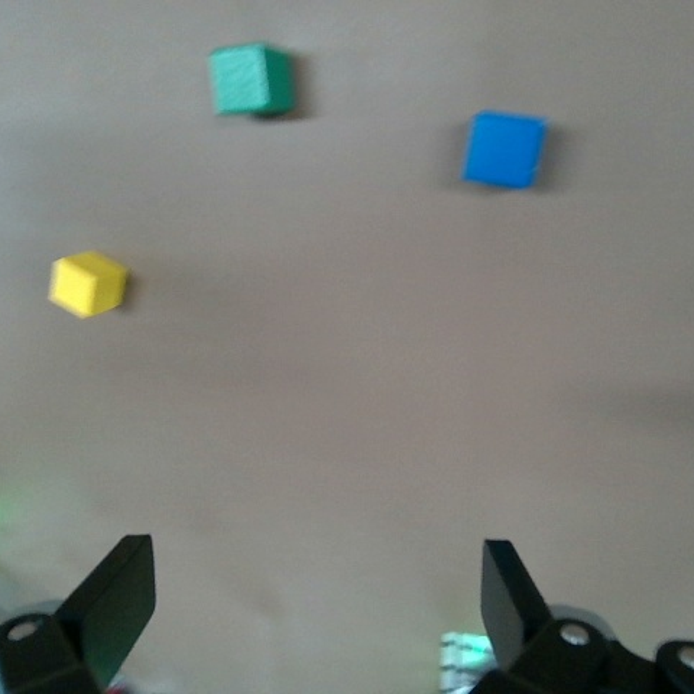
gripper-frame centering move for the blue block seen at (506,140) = 0.119 meters right / 0.182 meters up
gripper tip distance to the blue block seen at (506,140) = 0.342 meters
